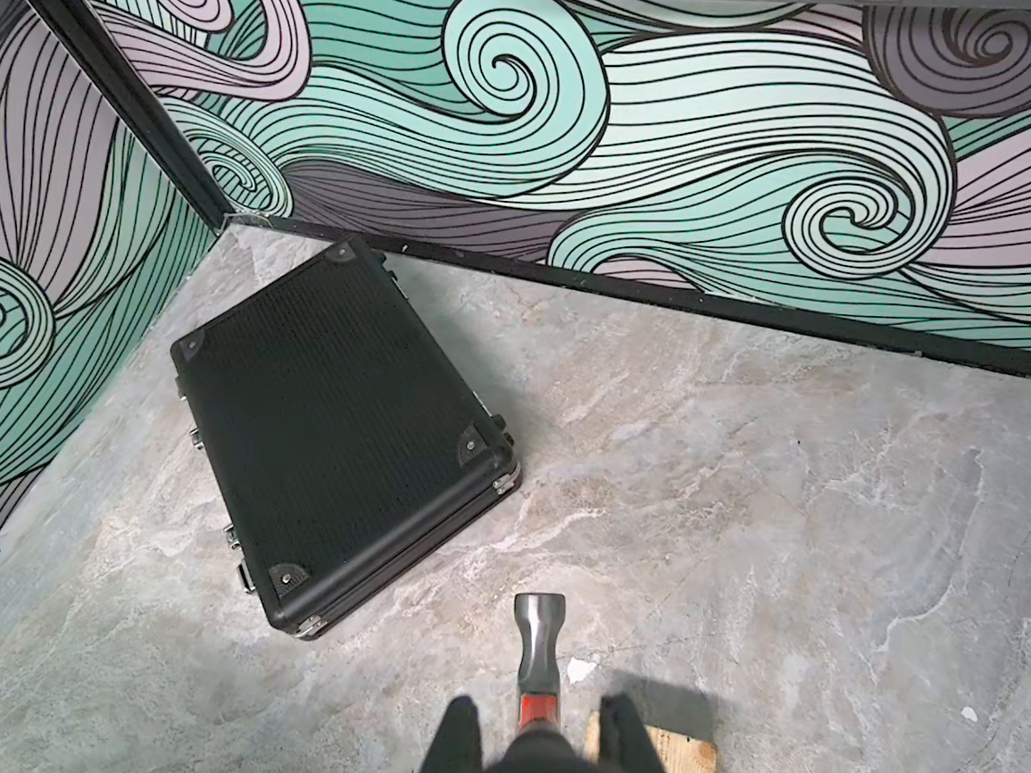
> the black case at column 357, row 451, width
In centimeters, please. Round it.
About 21 centimeters.
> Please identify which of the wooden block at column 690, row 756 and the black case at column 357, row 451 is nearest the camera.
The wooden block.
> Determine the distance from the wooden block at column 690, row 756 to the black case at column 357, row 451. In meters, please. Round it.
About 0.31 meters.
